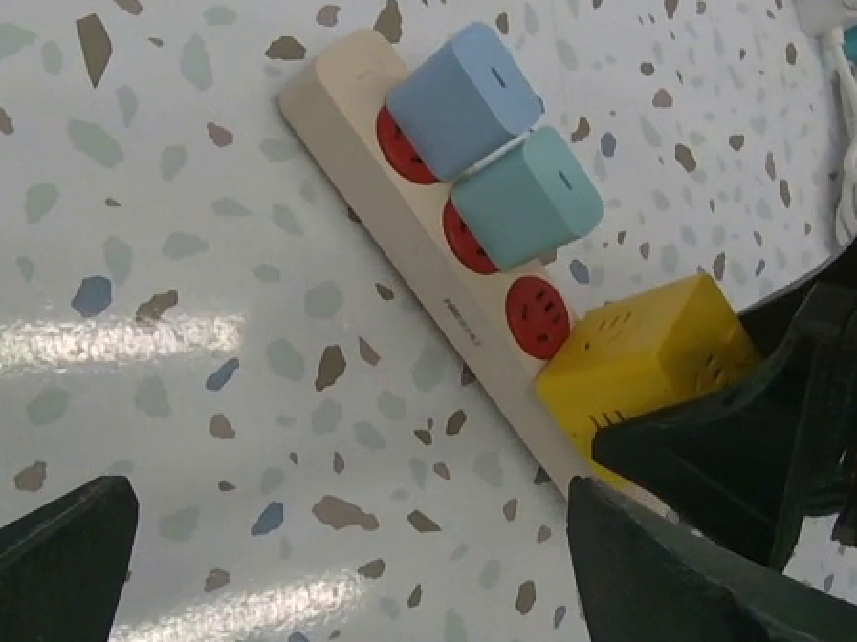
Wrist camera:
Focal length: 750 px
Discarding the one that sits higher in the picture, which of the power strip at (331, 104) or the teal plug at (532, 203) is kept?
the teal plug
If a sideways scanning beam hits the power strip after the teal plug, is it travelling toward the right or left?
left
Of the gripper's left or right sides in the wrist camera view, which one lacks the teal plug?
left
